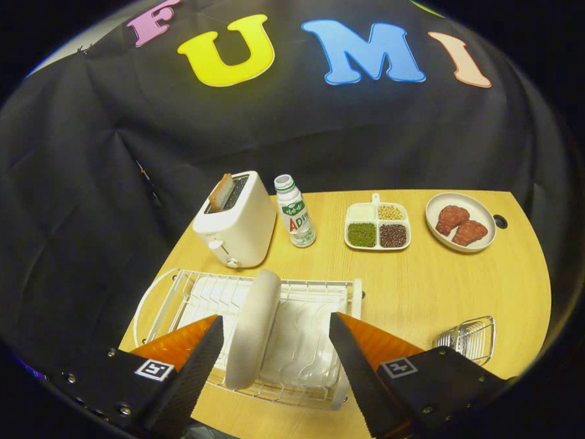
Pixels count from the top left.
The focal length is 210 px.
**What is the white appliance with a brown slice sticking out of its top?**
It is a toaster with bread in it.

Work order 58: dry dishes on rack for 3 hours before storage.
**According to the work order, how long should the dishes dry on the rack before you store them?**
The dishes should dry for 3 hours.

**Give me the depth of the spot located at (307, 316). (Unit: inches) Digits only.**
13.5

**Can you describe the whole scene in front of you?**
A light wooden table stands in front of a black cloth decorated with large colorful letters. On it are a toaster, a bottle, a divided dish of small grains or beans, a bowl with two reddish-brown pieces of food, and wire racks. Two gripper fingers with orange parts reach in from the bottom, with a pale dish-like object between them.

**Point (461, 279) — depth, in inches? Digits only.**
12.8

**Quick one: point (187, 127) or the spot located at (444, 296), which is farther out from the camera?**
point (187, 127)

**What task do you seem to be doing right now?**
Handling a dish at the rack

